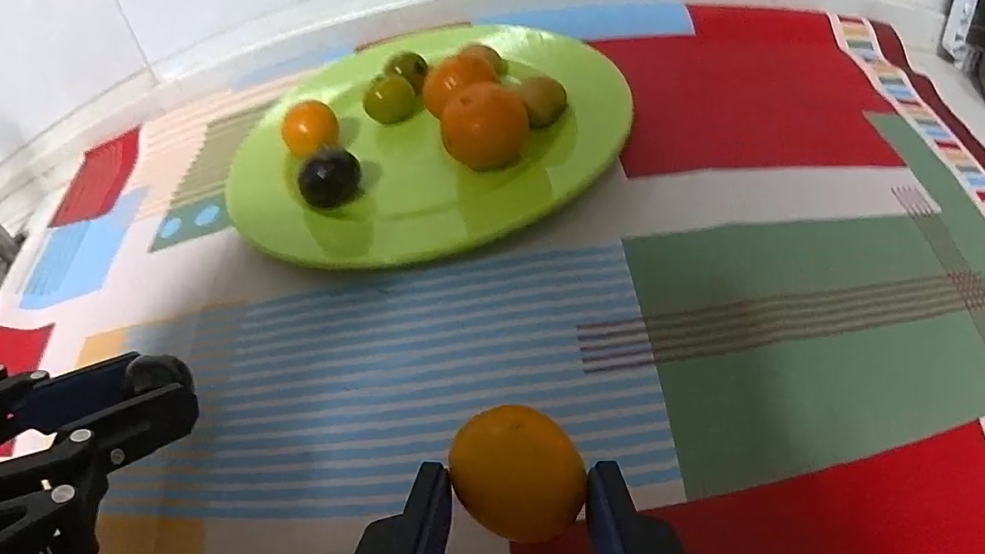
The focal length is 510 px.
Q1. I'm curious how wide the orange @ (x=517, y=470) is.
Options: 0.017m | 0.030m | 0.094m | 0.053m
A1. 0.030m

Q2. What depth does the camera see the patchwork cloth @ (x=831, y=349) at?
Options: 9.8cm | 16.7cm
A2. 16.7cm

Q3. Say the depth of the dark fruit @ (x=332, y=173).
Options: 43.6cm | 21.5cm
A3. 21.5cm

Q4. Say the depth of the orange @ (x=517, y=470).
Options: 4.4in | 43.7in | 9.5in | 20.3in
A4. 4.4in

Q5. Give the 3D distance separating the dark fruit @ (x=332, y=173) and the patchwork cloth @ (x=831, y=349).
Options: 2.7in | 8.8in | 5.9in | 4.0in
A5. 8.8in

